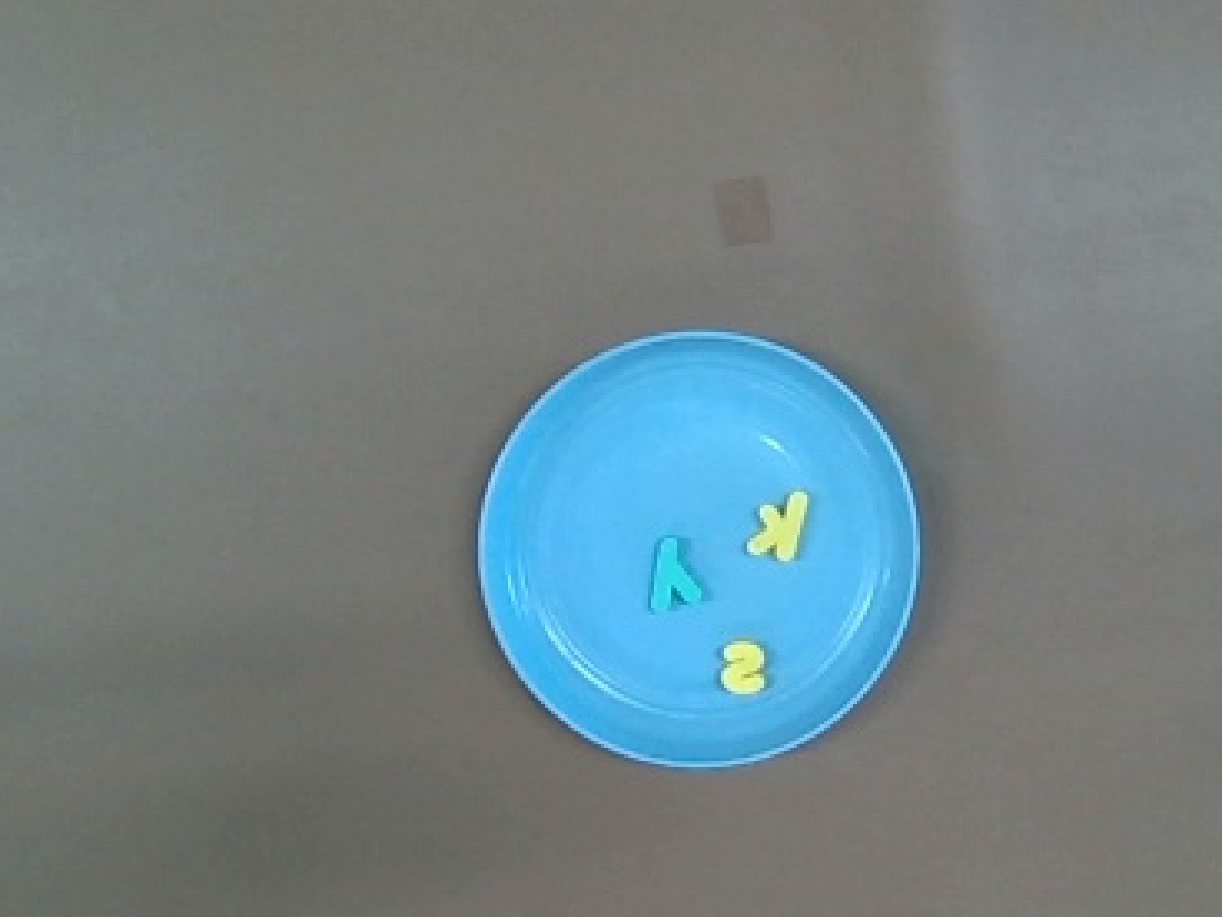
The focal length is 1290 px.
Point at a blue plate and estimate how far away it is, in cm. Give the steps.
Position in the image: (679, 433)
Edges: (479, 549), (918, 549)
Size in pixels = 918 − 479 = 439 px
True size ≈ 19.8 cm
Distance from the camera = focal length × true size / size in pixels = 1290 × 19.8 / 439 = 58.2 cm
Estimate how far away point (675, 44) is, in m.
0.587
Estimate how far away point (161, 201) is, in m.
0.585
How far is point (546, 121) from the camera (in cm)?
58.7
